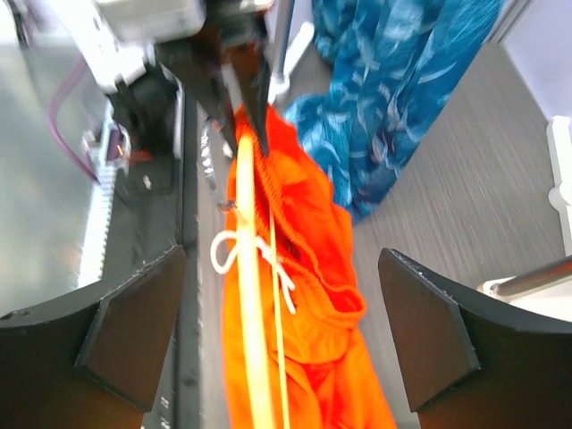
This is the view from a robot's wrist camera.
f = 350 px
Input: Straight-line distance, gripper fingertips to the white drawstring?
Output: Something like 28 centimetres.
